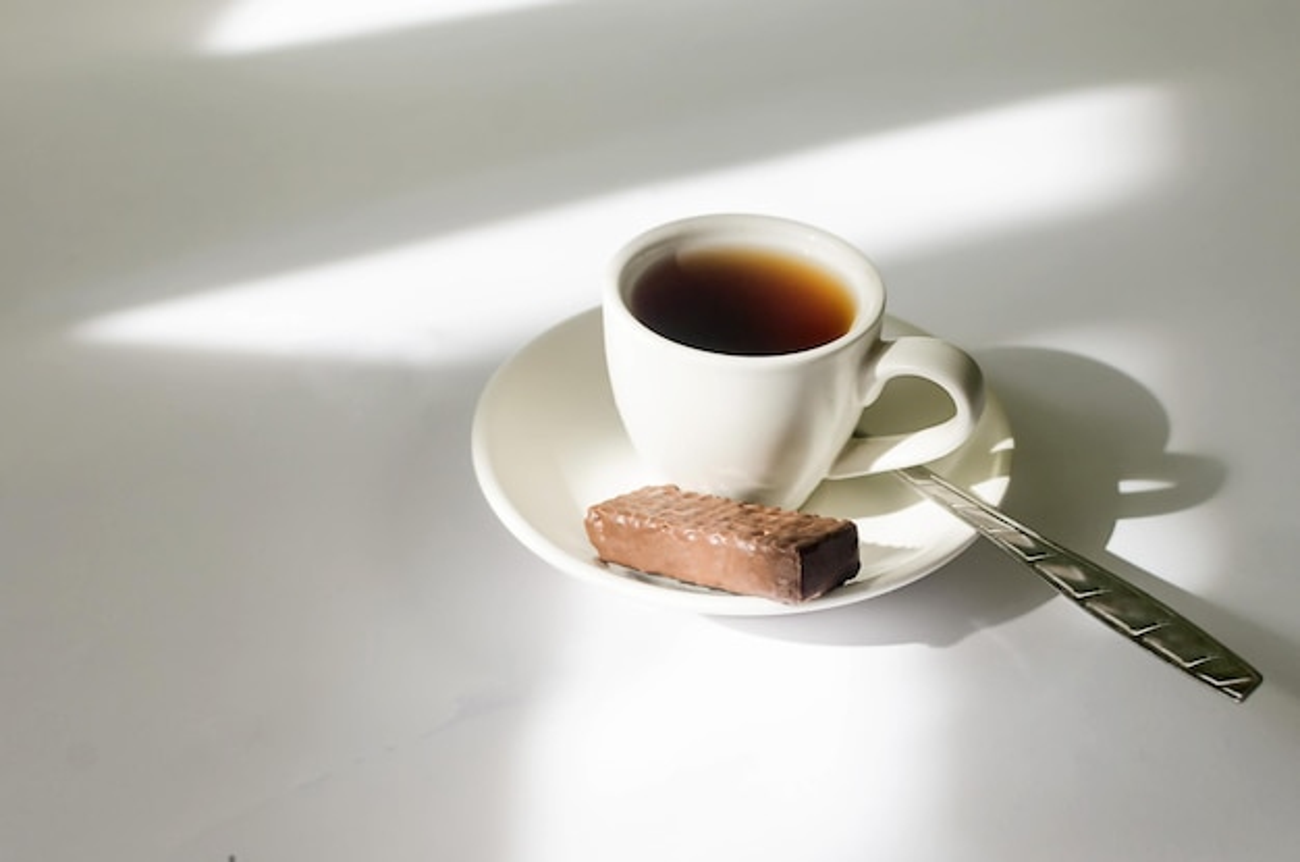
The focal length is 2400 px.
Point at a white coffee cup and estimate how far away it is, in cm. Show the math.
Pixel: (761, 376)
Edges: (603, 306), (972, 431)
Size in pixels = sqrt((972 - 603)^2 + (431 - 306)^2) = 390 px
Real size: about 10.6 cm
Distance from the camera = focal length * real size / size in pixels = 2400 * 10.6 / 390 = 65.2 cm
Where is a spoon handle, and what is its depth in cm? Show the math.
Pixel: (1097, 593)
Edges: (906, 468), (1255, 688)
Size in pixels = sqrt((1255 - 906)^2 + (688 - 468)^2) = 413 px
Real size: about 10.5 cm
Distance from the camera = focal length * real size / size in pixels = 2400 * 10.5 / 413 = 61.0 cm
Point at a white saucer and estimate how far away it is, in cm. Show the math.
Pixel: (594, 464)
Edges: (474, 443), (997, 501)
Size in pixels = sqrt((997 - 474)^2 + (501 - 443)^2) = 526 px
Real size: about 14.8 cm
Distance from the camera = focal length * real size / size in pixels = 2400 * 14.8 / 526 = 67.5 cm
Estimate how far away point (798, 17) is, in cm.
96.6
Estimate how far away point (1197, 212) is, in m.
0.834
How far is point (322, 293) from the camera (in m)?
0.792
